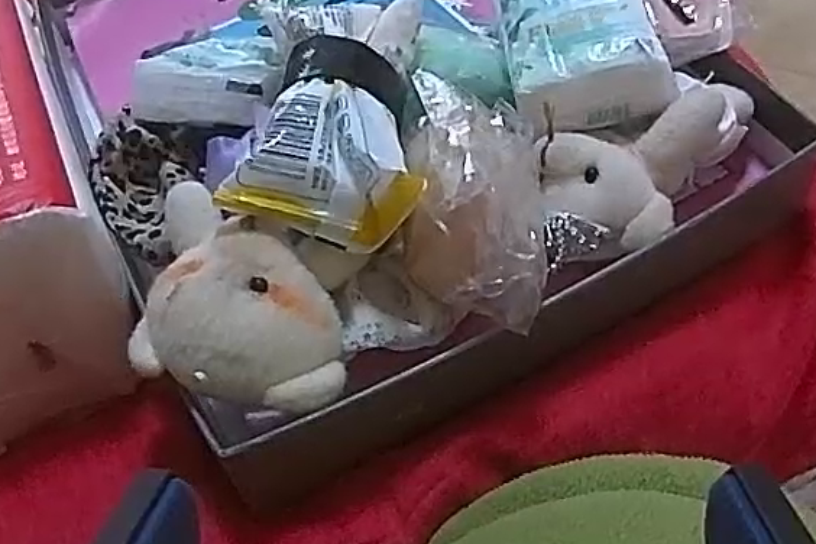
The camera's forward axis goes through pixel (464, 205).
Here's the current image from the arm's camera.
Where in 3D space is the plush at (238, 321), relative to the camera? Use the camera axes x right, y down, z forward and give the answer in m.
=> [-0.058, 0.020, 0.228]
